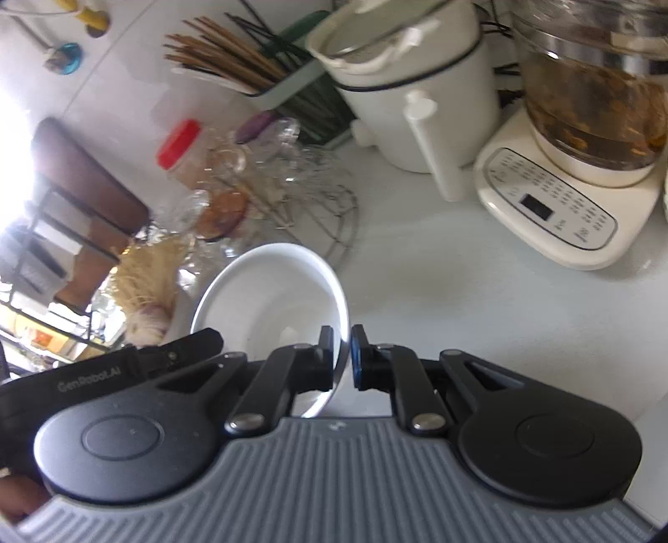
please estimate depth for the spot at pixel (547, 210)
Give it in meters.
approx. 0.216 meters
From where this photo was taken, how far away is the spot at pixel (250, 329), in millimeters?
approx. 190 millimeters
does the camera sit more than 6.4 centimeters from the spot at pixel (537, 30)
yes
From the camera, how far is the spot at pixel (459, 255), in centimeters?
approx. 27.9 centimeters
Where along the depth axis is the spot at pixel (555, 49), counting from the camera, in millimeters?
approx. 137 millimeters
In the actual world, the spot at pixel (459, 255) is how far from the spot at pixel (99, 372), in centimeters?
approx. 29.2 centimeters
